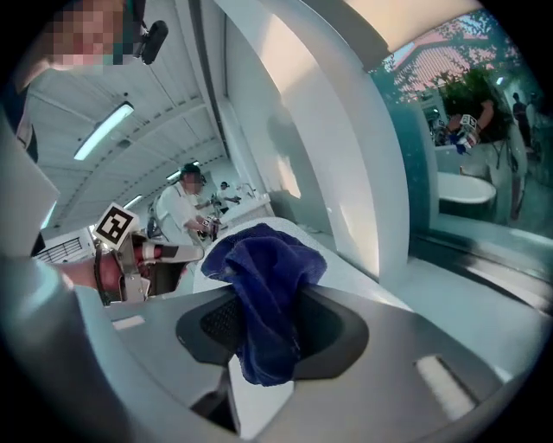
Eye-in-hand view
What's the range from the camera to point column 244, row 262? A rough figure will do.
89 mm
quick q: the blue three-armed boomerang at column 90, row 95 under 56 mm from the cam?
There isn't a blue three-armed boomerang in this view.
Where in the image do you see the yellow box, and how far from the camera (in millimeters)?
No yellow box in view, so I can't say.
Point to the cloth, then give the depth in millimeters.
column 263, row 295, 87 mm
